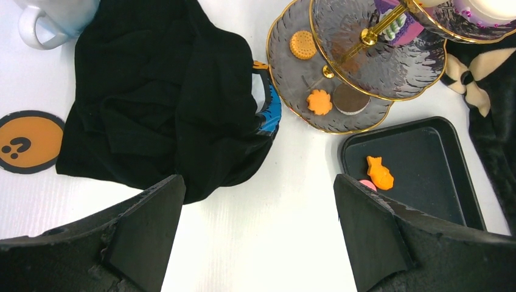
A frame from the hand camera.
Turned a quarter turn clockwise, would the white mug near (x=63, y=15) sit above the round cookie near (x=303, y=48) in the picture?
1) no
2) yes

2

Suppose a caption reads 'the round cookie appears on the right side of the white mug'. Is the caption correct?
1) yes
2) no

1

